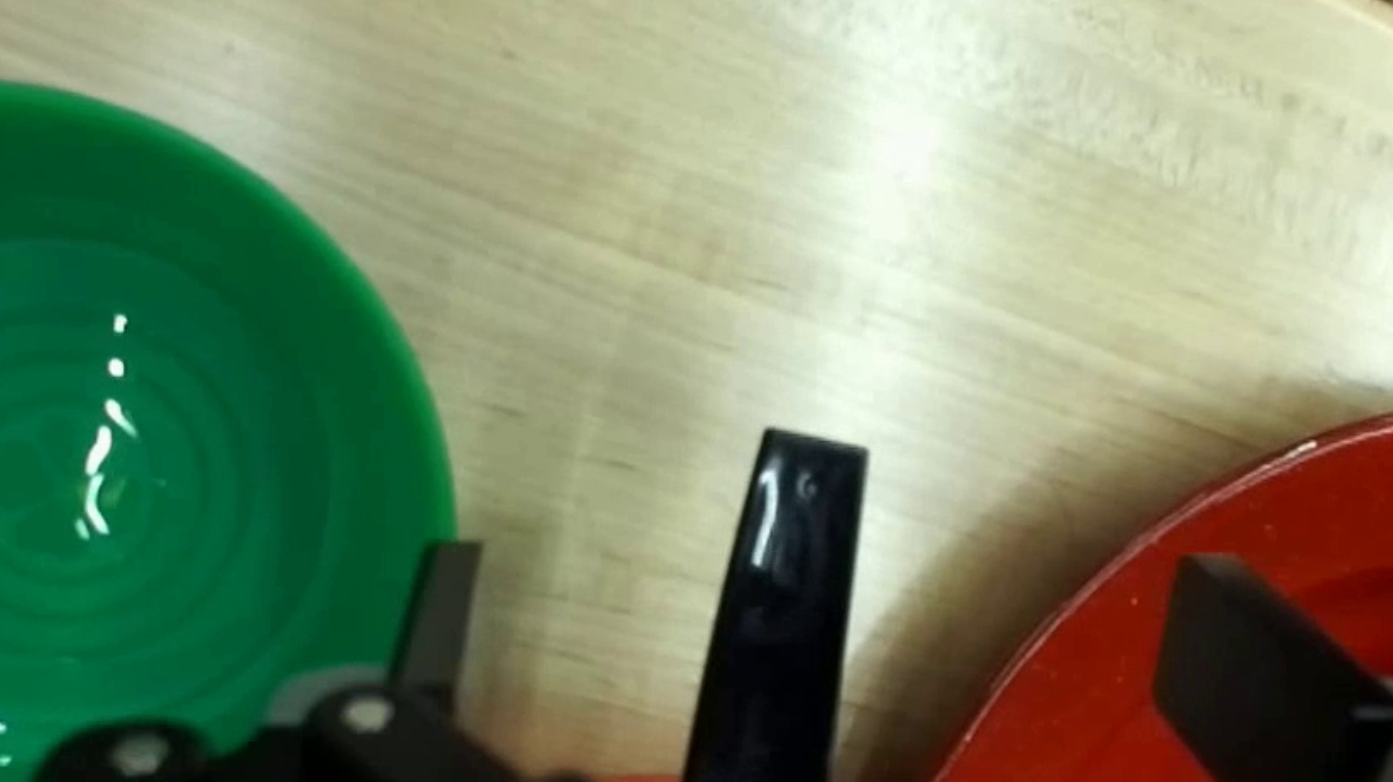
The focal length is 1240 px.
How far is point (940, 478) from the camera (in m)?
0.250
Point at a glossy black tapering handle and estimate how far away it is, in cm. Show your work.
Position in the image: (770, 696)
Endpoints: (709, 650), (840, 668)
Apparent span = sqrt((840 - 709)**2 + (668 - 650)**2) = 132 px
Physical span ~ 1.8 cm
Distance from the camera = focal length * physical span / apparent span = 1240 * 1.8 / 132 = 16.9 cm
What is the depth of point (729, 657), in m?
0.173
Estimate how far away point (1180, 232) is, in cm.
25.1
